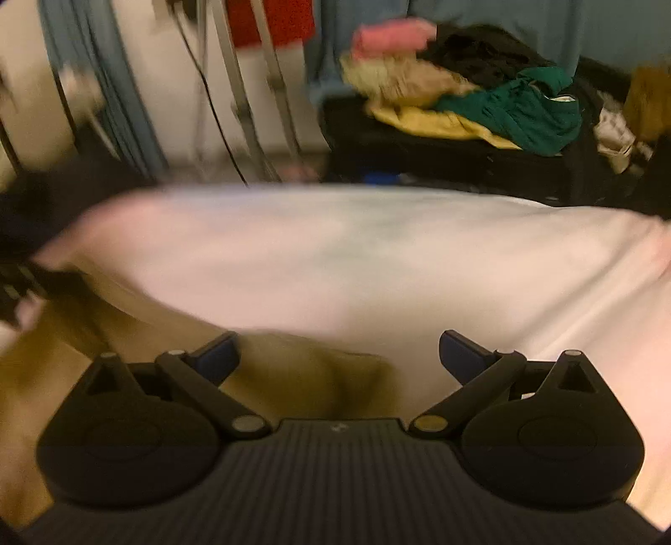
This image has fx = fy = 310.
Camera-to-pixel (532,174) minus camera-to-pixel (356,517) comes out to 617mm.
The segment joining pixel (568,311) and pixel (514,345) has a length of 53mm.
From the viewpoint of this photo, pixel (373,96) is 761mm away.
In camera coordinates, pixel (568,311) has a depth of 170mm.
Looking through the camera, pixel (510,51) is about 673mm away.
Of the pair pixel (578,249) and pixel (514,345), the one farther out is pixel (578,249).
